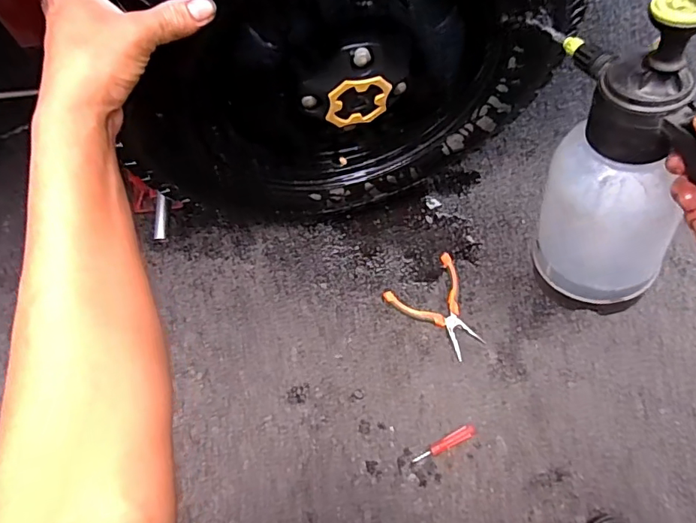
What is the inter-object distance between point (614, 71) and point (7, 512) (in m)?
0.458

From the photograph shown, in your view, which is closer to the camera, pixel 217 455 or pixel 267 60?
pixel 267 60

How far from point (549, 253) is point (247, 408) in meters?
0.432

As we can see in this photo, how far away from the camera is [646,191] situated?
397mm

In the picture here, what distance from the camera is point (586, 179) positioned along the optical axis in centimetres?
41.6

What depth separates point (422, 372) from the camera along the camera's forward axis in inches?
27.25

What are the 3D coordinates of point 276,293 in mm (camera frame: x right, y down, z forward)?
(-104, 47, 728)

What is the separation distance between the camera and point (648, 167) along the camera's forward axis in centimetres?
39.0

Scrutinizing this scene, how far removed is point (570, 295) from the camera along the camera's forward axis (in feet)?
1.745

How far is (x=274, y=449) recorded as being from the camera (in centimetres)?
65.3

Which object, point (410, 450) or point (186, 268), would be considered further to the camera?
point (186, 268)

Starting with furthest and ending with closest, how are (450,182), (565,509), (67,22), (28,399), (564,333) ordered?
(450,182) → (564,333) → (565,509) → (67,22) → (28,399)

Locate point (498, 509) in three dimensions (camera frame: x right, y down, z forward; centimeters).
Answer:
(19.3, 31.6, 63.3)

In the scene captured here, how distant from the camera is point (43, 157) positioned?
0.297m

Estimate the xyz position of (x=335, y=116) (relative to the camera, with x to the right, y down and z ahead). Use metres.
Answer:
(-0.013, -0.155, 0.526)

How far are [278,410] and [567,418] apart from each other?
1.288 feet

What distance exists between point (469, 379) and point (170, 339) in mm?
420

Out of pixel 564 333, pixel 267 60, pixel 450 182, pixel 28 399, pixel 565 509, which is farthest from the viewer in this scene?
pixel 450 182

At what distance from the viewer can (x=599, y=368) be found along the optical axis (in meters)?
0.695

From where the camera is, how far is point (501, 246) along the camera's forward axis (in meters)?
0.758

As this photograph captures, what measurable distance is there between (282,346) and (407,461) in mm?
227

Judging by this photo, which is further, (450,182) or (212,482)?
(450,182)

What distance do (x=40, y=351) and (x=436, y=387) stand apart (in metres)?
0.523
